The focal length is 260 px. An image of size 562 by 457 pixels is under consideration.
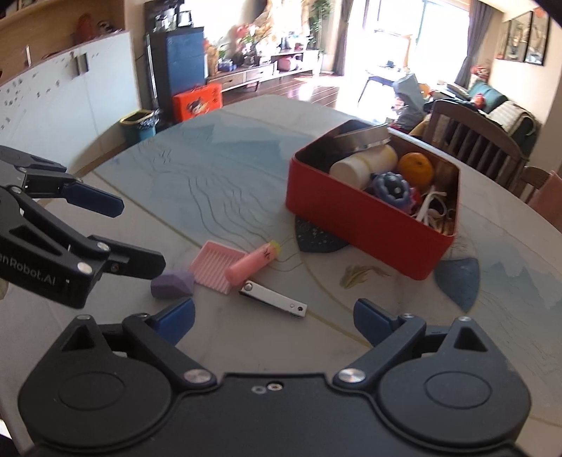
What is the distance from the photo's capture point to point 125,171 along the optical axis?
1.088 feet

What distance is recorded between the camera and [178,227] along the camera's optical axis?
26.4 centimetres

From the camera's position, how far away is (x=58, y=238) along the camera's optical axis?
3.52 inches

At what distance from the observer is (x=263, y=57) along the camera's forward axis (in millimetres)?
2593

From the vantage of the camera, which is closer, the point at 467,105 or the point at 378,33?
the point at 467,105

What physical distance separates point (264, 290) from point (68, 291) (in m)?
0.153

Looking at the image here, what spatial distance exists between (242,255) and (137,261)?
0.370ft

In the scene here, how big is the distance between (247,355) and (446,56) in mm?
4863

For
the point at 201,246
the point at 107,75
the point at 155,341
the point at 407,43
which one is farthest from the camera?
the point at 407,43

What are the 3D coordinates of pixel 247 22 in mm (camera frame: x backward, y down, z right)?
(-2342, -2645, -354)

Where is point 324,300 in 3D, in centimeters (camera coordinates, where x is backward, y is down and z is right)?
(-21.8, 5.1, 4.1)

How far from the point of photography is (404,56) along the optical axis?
3156 mm

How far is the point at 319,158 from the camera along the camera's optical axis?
1.023ft

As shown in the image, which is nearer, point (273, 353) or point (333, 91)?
point (273, 353)

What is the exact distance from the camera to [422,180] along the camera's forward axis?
29.2cm

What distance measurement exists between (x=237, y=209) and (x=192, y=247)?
0.226 feet

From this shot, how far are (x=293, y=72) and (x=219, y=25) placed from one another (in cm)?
139.1

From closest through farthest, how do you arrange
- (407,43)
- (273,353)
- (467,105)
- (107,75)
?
(273,353), (107,75), (467,105), (407,43)

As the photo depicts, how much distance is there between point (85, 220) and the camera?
10.33 inches

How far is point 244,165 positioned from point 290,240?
0.485 feet

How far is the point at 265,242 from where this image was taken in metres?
0.258

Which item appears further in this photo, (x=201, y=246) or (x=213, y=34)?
(x=213, y=34)

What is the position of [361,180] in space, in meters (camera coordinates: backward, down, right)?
(-0.270, -0.066, 0.093)
